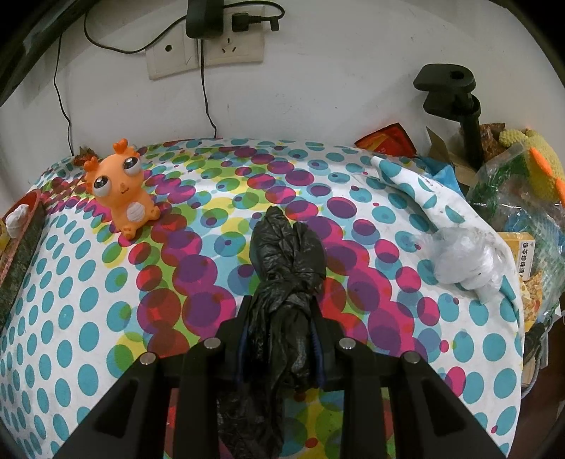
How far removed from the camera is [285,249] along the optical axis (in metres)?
0.110

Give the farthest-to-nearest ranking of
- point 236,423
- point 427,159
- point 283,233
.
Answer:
1. point 427,159
2. point 283,233
3. point 236,423

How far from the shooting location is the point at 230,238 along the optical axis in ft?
0.546

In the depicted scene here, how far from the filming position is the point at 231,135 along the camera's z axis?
28.7 centimetres

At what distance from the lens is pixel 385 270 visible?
146 millimetres

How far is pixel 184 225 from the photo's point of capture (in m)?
0.175

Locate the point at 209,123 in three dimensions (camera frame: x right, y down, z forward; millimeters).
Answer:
(-101, -178, 272)

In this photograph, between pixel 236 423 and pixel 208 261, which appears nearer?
pixel 236 423

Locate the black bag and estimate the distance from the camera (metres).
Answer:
(283, 282), 0.100 metres

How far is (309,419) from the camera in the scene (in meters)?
0.086

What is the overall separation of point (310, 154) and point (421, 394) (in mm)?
266

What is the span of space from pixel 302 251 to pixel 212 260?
0.241 ft

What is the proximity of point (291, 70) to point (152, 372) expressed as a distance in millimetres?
308

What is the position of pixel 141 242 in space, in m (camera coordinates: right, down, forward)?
(-0.120, -0.001, 0.163)

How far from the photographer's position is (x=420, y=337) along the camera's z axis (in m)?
0.111

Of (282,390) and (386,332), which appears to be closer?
(282,390)

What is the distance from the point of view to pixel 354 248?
16.0 cm

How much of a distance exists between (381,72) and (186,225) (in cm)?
29.3
